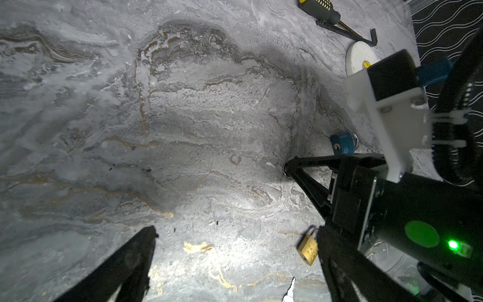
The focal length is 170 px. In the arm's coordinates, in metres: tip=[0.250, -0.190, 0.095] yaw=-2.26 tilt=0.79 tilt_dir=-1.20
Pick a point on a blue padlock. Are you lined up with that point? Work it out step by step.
Blue padlock: at (341, 146)
Spot straight below the gripper: (197, 212)
Error right in the picture ~ 0.220 m
Error up in the picture ~ 0.076 m
Picture right, in the arm's axes = (cos(yaw), sin(yaw)) = (cos(-2.26), sin(-2.26)) = (-0.636, -0.772)
Picture up, in the arm's axes = (-sin(yaw), cos(yaw)) = (0.772, -0.636)
Move = error right * picture right + error up * picture up = 0.220 * (-0.636, -0.772) + 0.076 * (0.772, -0.636) = (-0.081, -0.218) m
Goal = tip + move = (0.250, -0.190) + (-0.081, -0.218) = (0.169, -0.408) m
Length of the move = sqrt((-0.081)**2 + (-0.218)**2) = 0.233 m
Lined up (within 0.02 m)? 0.233 >= 0.02, so no
